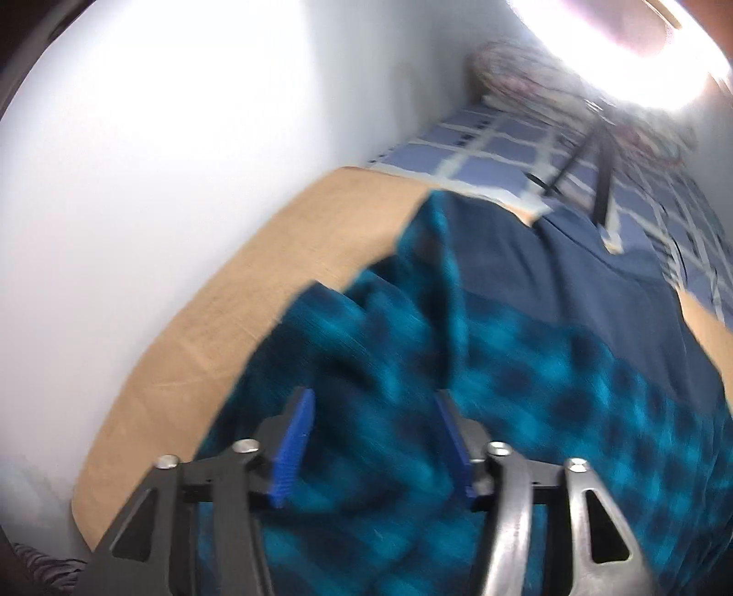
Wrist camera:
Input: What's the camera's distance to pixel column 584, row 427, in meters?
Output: 0.178 m or so.
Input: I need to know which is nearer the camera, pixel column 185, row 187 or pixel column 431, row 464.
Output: Pixel column 431, row 464.
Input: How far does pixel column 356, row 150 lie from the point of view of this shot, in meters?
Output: It's 0.478 m away.
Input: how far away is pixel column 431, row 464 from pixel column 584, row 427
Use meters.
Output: That's roughly 0.143 m.
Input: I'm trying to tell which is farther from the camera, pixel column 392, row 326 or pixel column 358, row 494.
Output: That's pixel column 392, row 326.
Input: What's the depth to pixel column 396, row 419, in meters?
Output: Depth: 0.196 m.
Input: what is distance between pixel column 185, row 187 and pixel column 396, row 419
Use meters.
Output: Straight line: 0.379 m.
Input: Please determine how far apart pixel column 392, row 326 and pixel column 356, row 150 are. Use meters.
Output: Looks like 0.419 m.
